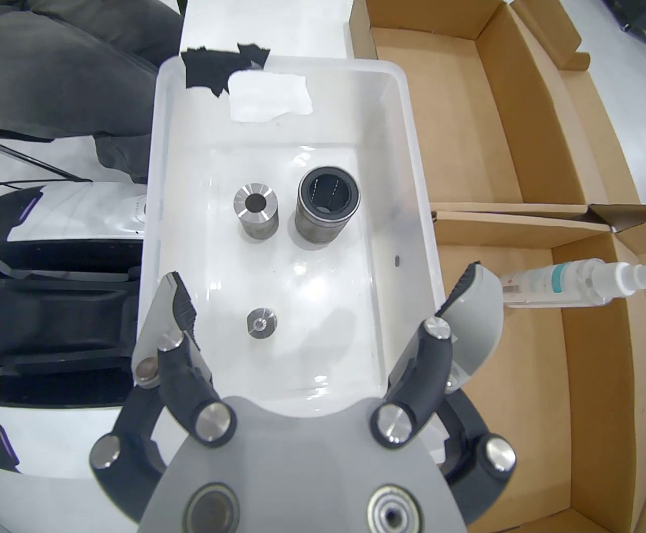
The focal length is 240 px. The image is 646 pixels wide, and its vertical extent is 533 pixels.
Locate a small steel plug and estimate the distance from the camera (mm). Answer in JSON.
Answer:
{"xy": [262, 323], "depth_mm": 194}

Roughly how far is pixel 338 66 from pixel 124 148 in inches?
18.75

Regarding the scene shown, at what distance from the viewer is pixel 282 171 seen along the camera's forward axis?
27.2cm

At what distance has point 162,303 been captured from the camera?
0.097m

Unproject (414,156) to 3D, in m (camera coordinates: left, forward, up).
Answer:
(-0.075, 0.181, 0.077)

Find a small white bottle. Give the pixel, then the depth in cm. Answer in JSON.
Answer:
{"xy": [570, 283], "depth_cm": 18.5}

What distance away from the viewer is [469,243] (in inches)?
10.45

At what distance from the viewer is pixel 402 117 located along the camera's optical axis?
0.190m

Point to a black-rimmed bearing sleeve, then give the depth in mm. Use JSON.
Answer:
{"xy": [326, 203], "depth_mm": 236}

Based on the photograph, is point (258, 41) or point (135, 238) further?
point (135, 238)

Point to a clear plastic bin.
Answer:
(420, 201)

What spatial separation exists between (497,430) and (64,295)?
0.752 meters

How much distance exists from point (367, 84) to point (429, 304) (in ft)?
0.634

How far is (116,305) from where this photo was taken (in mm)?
499

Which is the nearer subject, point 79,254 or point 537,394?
point 537,394

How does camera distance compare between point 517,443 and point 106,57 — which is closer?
point 517,443

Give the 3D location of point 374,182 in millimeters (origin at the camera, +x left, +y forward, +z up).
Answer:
(-61, 251, 77)

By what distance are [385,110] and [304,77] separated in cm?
7.8

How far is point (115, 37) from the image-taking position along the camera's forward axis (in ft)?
1.298

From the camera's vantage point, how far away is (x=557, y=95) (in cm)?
27.1

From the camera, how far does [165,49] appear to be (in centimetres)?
45.3
